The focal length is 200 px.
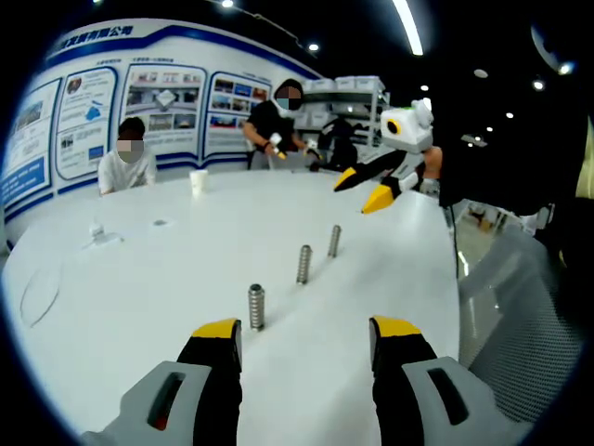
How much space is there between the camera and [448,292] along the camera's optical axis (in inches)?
10.51

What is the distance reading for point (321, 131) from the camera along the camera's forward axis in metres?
2.399

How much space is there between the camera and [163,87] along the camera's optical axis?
4.011 ft

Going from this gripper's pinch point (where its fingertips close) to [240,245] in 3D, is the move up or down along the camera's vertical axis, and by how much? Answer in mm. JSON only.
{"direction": "up", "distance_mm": 27}

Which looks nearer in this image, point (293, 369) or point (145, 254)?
point (293, 369)

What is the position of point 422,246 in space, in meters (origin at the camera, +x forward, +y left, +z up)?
(0.434, -0.305, -0.046)

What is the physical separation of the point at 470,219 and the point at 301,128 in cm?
443.8

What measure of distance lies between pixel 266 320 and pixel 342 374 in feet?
0.337

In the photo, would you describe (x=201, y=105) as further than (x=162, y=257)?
Yes

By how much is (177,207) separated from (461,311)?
72.5 cm

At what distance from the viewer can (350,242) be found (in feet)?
1.364

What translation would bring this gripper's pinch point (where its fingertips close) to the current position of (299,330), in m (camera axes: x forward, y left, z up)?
(0.080, 0.007, -0.053)

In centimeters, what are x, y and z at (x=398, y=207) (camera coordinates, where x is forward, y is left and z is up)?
(78.9, -42.1, 9.1)

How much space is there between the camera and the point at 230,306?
21.3 centimetres

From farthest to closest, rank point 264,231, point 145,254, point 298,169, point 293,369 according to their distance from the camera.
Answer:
1. point 298,169
2. point 264,231
3. point 145,254
4. point 293,369

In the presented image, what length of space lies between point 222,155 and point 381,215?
215.1cm

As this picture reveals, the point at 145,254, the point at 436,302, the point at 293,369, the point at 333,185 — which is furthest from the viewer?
the point at 333,185

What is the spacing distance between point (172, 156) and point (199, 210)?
69.84 inches

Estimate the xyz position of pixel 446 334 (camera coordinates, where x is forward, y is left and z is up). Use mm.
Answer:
(184, -195, -143)

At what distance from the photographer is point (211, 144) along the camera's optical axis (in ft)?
6.513

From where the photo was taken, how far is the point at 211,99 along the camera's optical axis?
1719 millimetres

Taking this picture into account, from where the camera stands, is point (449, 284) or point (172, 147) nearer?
point (449, 284)

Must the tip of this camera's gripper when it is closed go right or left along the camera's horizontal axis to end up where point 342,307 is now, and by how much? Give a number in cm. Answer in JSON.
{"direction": "right", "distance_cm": 4.8}

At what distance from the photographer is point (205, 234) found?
1.202ft

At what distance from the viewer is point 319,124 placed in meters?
2.456

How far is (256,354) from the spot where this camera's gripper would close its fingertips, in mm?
91

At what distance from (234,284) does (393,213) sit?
62.6 centimetres
